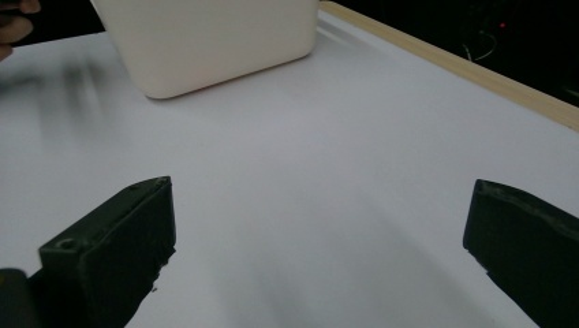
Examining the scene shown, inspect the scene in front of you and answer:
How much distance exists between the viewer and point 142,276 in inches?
2.78

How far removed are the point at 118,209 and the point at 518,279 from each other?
0.097 meters

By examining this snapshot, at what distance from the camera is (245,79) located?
0.380 m

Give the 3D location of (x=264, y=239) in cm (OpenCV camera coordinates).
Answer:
(-1.8, 5.6, 22.0)

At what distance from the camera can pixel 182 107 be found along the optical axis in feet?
1.119

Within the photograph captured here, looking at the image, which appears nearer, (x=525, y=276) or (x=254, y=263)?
(x=525, y=276)

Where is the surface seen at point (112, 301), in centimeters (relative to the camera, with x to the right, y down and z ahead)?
(-3.6, 2.8, 6.1)

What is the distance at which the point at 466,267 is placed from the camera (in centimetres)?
20.0

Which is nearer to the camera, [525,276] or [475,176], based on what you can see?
[525,276]

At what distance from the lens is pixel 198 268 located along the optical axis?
0.206m

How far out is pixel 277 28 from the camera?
35.5cm

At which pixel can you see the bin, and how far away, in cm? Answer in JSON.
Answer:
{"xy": [205, 41], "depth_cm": 31.5}

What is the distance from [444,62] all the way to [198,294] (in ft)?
1.364

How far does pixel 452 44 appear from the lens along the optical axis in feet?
4.178

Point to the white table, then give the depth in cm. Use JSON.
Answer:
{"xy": [355, 171], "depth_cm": 26.5}

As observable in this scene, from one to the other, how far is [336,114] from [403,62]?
0.155m

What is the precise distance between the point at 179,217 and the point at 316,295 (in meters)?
0.121

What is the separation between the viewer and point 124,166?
10.86 inches
